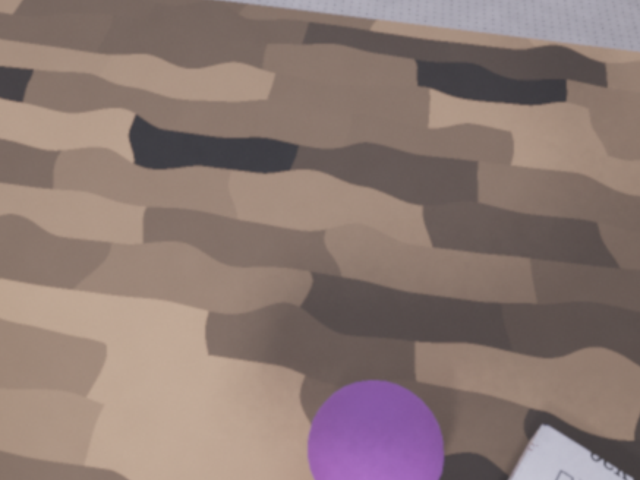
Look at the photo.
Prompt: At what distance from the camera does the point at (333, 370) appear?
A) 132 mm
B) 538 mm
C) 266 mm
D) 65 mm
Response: C) 266 mm

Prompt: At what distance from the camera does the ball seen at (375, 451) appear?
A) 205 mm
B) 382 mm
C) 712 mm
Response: A) 205 mm

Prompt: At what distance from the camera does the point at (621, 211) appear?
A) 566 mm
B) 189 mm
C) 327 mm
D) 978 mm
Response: C) 327 mm

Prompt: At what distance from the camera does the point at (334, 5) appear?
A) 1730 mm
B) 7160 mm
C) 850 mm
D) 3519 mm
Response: A) 1730 mm

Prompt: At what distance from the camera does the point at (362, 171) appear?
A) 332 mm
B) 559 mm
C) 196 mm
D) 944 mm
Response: A) 332 mm

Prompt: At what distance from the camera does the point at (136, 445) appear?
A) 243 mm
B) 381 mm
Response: A) 243 mm

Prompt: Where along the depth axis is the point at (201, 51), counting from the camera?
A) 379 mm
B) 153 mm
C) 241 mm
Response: A) 379 mm

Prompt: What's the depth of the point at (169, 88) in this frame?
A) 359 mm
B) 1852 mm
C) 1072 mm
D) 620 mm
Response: A) 359 mm

